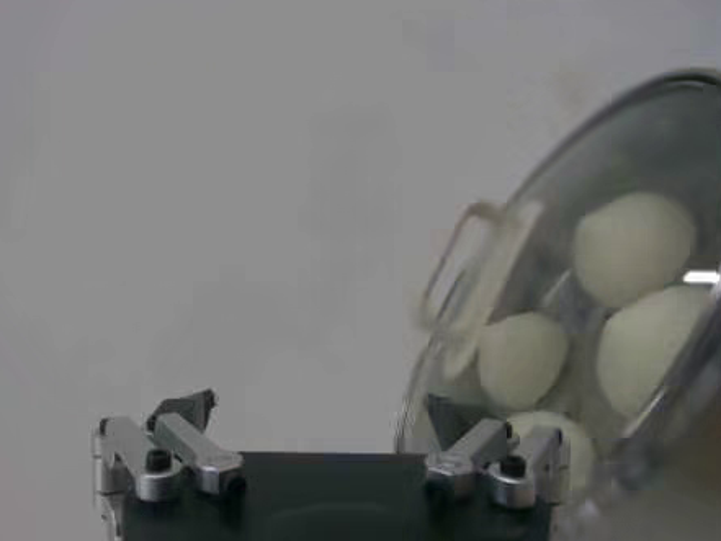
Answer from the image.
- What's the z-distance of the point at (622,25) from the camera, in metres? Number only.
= 0.711
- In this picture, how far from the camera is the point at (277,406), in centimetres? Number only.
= 61.6
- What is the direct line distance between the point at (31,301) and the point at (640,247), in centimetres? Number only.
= 59.6
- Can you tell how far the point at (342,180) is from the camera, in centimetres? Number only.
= 64.4
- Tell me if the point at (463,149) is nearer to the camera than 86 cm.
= Yep
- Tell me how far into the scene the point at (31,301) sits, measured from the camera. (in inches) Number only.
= 22.7
